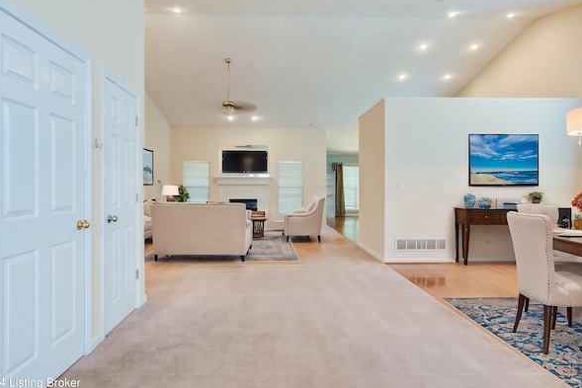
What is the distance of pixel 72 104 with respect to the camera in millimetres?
2108

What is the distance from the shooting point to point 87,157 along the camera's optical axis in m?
2.25

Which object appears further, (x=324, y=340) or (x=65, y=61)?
(x=324, y=340)

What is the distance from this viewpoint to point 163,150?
28.1 feet

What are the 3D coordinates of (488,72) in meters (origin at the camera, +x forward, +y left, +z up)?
(6.94, -4.13, 2.54)

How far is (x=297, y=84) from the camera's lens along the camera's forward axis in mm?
7212

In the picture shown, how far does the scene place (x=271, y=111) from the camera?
27.2 ft

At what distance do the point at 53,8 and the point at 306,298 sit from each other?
122 inches

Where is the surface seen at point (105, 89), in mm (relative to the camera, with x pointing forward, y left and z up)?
(2539, 1450, 818)

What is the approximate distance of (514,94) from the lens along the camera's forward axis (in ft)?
21.2

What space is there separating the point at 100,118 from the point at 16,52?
81cm

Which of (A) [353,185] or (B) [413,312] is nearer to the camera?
(B) [413,312]

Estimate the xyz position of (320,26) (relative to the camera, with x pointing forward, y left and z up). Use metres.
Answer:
(5.59, -0.50, 2.86)

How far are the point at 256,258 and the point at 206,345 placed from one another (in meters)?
2.98

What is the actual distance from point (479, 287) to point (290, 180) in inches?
238

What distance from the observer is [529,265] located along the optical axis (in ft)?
8.19

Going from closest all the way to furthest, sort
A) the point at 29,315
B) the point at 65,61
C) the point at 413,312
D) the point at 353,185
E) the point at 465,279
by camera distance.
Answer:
the point at 29,315
the point at 65,61
the point at 413,312
the point at 465,279
the point at 353,185

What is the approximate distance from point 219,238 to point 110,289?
8.17 feet

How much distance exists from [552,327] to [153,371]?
10.3 feet

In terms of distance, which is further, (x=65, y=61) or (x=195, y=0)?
(x=195, y=0)

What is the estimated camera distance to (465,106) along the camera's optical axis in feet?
16.9

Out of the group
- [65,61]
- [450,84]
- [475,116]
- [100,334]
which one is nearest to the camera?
[65,61]

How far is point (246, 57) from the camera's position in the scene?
20.7ft
